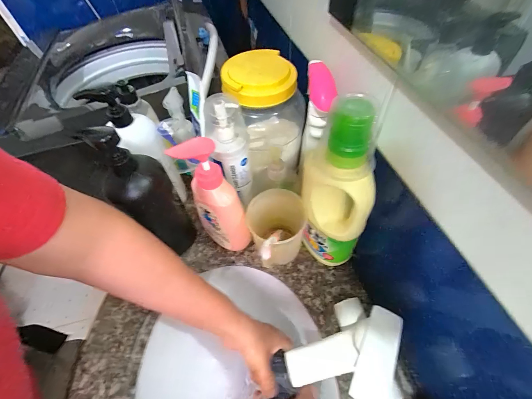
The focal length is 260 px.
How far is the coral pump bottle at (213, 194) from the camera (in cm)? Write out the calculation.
Opposite edges: (186, 140), (242, 250)
True span ~ 18.5 cm
Apparent span = sqrt((242 - 186)**2 + (250 - 140)**2) = 123 px
Distance from the camera = focal length * true span / apparent span = 260 * 18.5 / 123 = 39.1 cm
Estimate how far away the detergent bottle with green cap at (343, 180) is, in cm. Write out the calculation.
Opposite edges: (339, 98), (338, 265)
True span ~ 22.9 cm
Apparent span = sqrt((339 - 338)**2 + (265 - 98)**2) = 167 px
Distance from the camera = focal length * true span / apparent span = 260 * 22.9 / 167 = 35.7 cm
